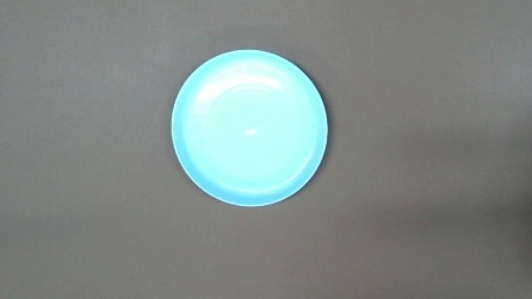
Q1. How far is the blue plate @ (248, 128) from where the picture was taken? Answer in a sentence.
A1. Measured from the camera, the blue plate @ (248, 128) is 0.558 m away.

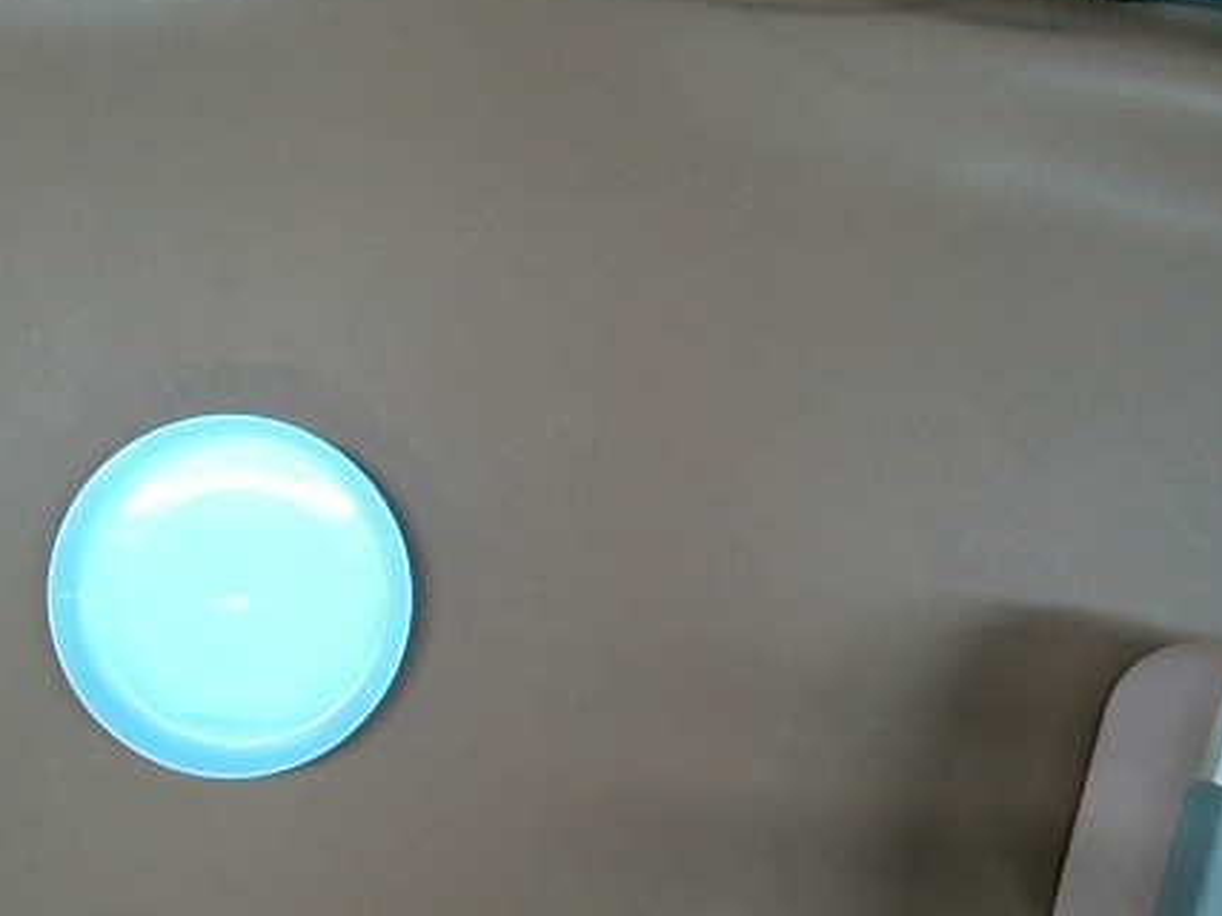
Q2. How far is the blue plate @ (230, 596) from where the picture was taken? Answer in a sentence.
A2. Measured from the camera, the blue plate @ (230, 596) is 0.575 m away.

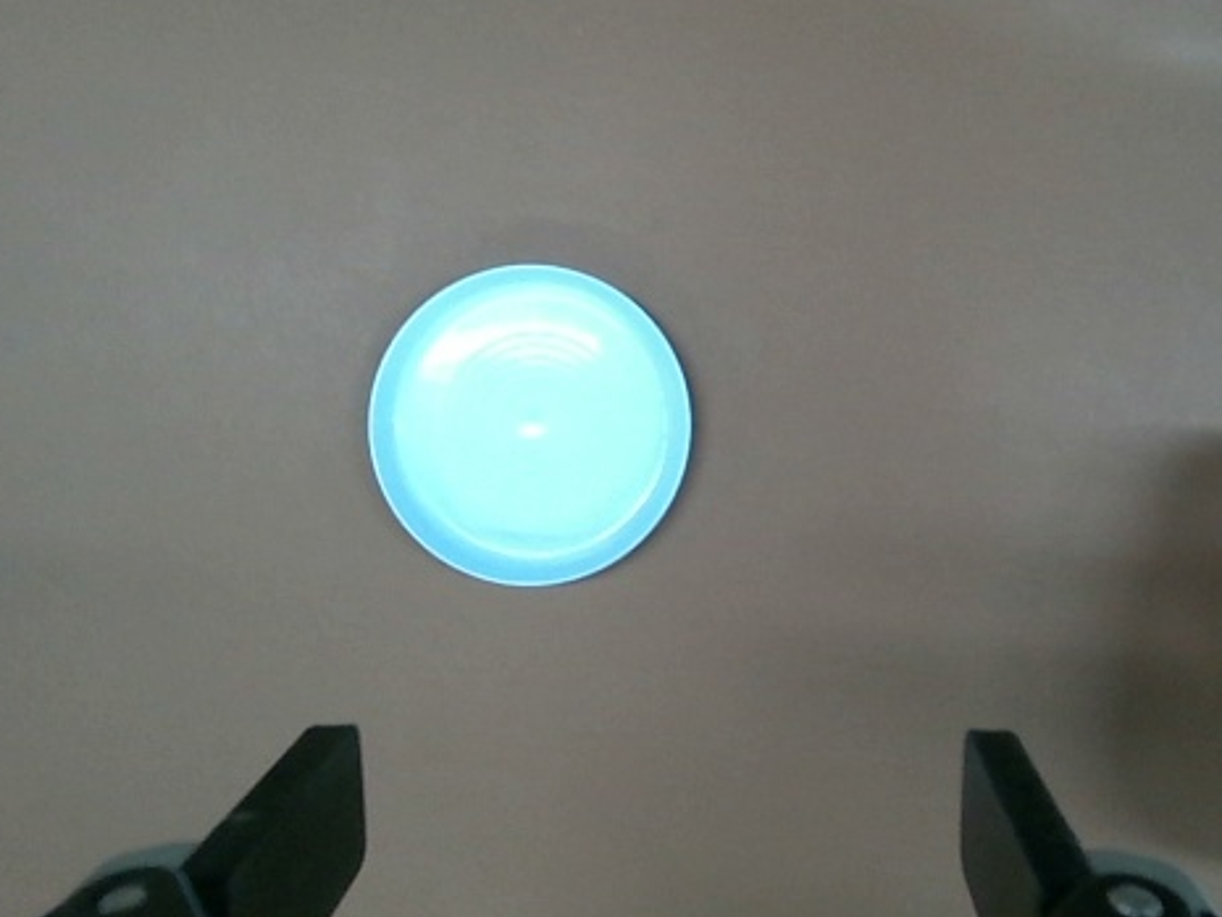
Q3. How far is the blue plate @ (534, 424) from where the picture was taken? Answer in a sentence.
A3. Measured from the camera, the blue plate @ (534, 424) is 0.599 m away.

